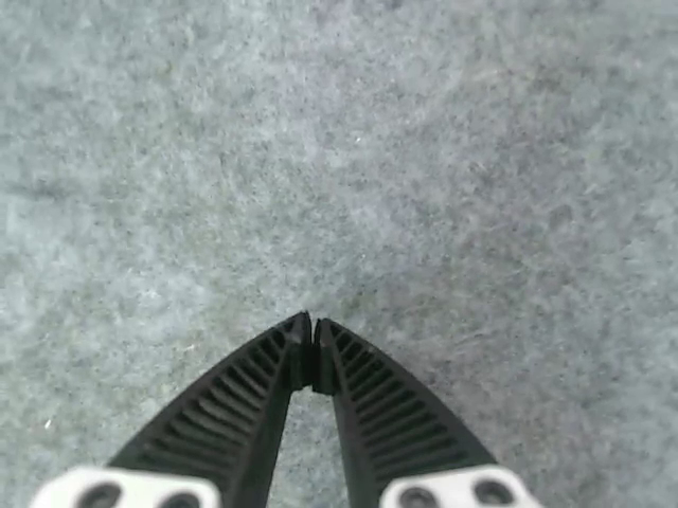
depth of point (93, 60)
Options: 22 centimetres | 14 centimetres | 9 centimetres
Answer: 14 centimetres
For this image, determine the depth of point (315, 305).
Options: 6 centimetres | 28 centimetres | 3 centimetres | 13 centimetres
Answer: 13 centimetres
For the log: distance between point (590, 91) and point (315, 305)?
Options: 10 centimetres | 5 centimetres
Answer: 10 centimetres
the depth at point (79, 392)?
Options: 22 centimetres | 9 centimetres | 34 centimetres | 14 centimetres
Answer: 14 centimetres
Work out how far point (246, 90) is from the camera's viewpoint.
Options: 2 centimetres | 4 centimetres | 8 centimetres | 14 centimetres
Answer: 14 centimetres
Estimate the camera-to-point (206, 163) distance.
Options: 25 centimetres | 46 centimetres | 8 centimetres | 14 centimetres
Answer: 14 centimetres
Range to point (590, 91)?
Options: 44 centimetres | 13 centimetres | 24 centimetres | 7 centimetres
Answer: 13 centimetres
